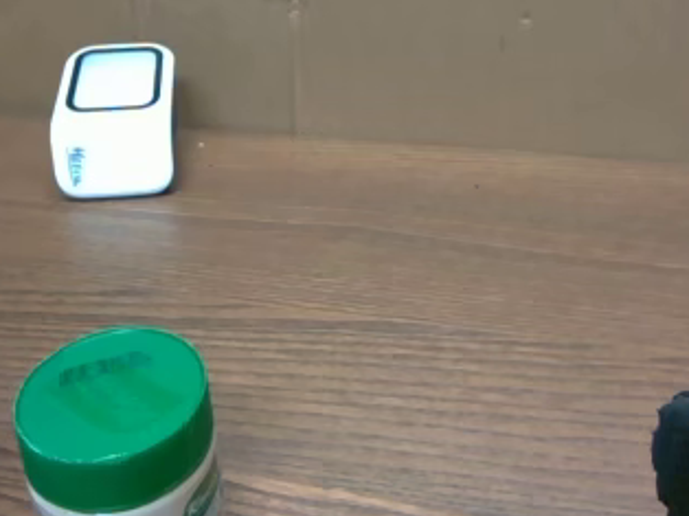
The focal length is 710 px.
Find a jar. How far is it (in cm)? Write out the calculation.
Pixel: (115, 444)
Opposite edges: (19, 452), (217, 441)
Size in the image = √((217 - 19)² + (452 - 441)²) = 198 px
Actual size ≈ 6.4 cm
Distance from the camera = focal length × actual size / size in the image = 710 × 6.4 / 198 = 22.9 cm
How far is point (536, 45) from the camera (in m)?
0.578
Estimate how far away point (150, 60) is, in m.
0.589
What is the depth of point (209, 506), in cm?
24.9
